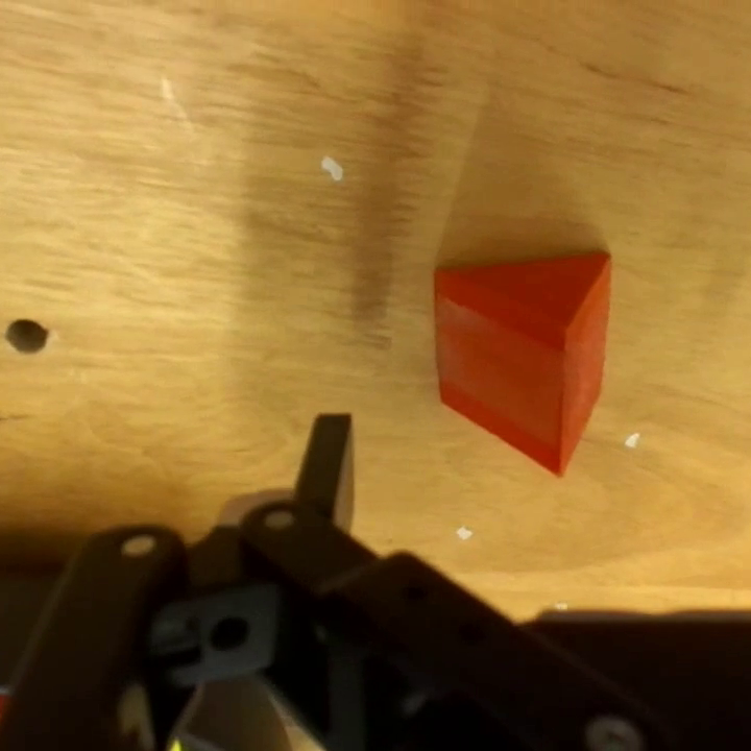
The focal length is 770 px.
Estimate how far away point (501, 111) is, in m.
0.177
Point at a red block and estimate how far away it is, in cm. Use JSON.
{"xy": [521, 311], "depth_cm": 17.5}
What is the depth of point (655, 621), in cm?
9.6
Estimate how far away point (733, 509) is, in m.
0.250
